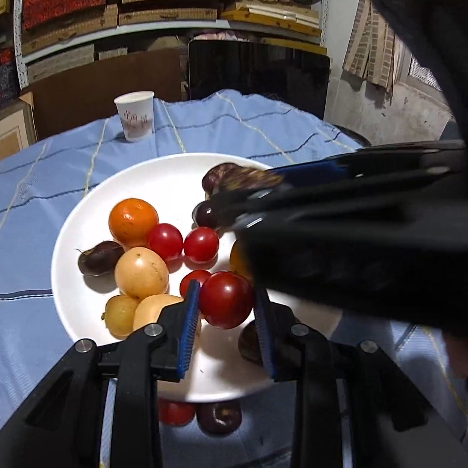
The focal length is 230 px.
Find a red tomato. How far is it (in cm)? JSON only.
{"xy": [227, 298], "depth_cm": 10.1}
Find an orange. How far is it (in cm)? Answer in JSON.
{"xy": [133, 217], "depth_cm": 18.0}
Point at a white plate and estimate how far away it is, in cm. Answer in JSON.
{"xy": [169, 183], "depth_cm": 25.9}
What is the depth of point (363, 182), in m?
0.055
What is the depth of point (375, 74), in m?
0.899
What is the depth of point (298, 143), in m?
0.390
